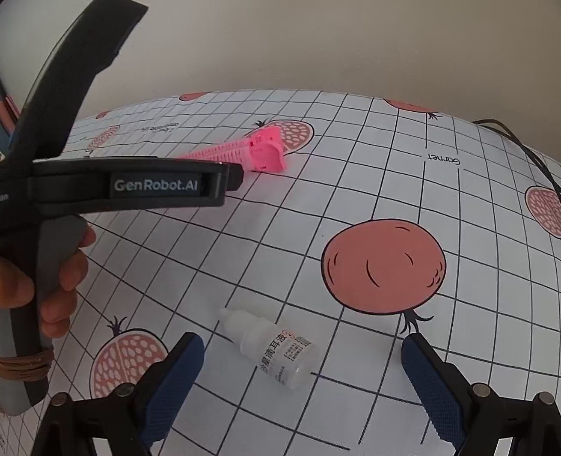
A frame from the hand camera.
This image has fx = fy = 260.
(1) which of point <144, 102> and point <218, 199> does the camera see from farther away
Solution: Point <144, 102>.
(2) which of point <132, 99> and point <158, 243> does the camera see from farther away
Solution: Point <132, 99>.
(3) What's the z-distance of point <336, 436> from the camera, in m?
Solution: ~0.086 m.
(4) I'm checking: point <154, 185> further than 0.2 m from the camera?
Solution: No.
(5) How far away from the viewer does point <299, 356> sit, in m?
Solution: ~0.093 m.
